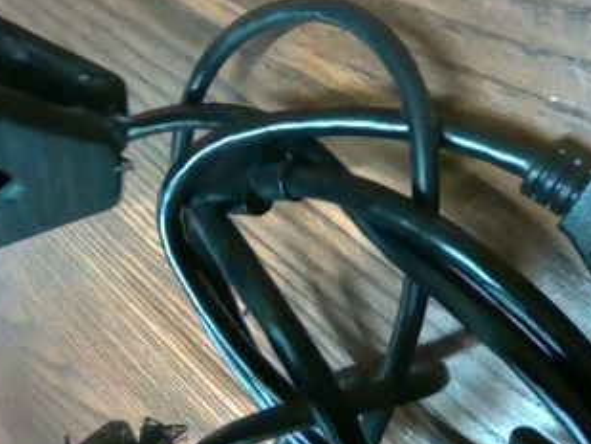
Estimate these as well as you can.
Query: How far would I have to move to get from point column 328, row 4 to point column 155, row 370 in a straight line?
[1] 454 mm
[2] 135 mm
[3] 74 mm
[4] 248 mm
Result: 2
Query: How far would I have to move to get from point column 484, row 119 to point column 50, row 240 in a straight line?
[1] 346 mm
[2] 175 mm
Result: 2
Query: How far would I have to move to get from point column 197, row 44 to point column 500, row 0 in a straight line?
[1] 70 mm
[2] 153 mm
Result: 1
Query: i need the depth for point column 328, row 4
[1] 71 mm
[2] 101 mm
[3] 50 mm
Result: 2
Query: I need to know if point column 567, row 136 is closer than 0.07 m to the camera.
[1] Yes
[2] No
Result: 2
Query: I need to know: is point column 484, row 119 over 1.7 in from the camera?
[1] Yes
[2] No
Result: 1
